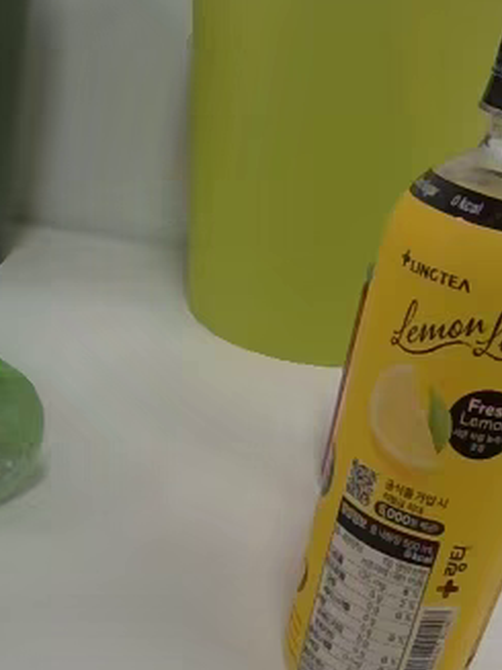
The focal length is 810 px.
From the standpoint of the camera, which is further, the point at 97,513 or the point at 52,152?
the point at 52,152

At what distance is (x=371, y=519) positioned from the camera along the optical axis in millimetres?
216

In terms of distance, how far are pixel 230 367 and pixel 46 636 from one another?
0.756 ft

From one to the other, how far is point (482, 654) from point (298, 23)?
30.1cm

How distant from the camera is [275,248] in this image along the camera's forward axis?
18.17 inches

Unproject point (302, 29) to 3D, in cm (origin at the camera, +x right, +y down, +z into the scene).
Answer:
(2.5, -14.5, 40.8)

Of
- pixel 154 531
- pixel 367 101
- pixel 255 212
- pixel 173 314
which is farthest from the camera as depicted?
pixel 173 314

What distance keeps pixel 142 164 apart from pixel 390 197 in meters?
0.239

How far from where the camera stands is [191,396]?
0.432 metres

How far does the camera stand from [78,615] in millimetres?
274

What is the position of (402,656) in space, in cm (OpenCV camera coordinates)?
(4.5, 9.6, 22.8)

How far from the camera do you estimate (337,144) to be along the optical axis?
43.0 cm

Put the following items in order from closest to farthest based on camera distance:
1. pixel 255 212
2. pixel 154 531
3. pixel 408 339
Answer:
pixel 408 339, pixel 154 531, pixel 255 212

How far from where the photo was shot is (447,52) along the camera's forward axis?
41.0cm

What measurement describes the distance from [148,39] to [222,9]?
163mm

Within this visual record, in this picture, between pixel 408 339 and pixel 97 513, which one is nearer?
pixel 408 339

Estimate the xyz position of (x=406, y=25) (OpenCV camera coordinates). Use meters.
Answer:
(0.074, -0.145, 0.400)

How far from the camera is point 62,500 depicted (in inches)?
13.10

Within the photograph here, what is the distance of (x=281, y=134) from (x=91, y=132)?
226 millimetres

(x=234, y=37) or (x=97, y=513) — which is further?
(x=234, y=37)

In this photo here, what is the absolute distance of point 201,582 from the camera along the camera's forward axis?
298 millimetres

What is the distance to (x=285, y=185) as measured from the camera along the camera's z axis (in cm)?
44.5

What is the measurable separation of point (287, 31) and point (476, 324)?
268 millimetres
